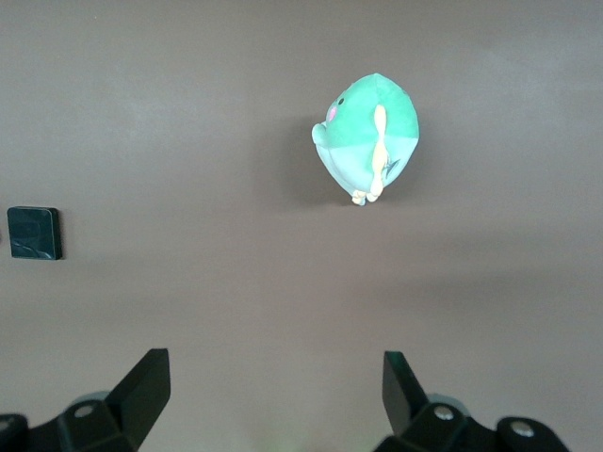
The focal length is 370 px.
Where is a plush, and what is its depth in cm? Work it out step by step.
Pixel: (367, 137)
Edge pixels: (334, 101), (402, 169)
Span in the image = √((402 − 334)² + (169 − 101)²) = 96 px
Actual span ≈ 10.8 cm
Distance = focal length × actual span / span in the image = 370 × 10.8 / 96 = 41.6 cm
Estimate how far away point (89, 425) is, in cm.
10.1
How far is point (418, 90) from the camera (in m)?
0.538
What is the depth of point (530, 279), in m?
0.586
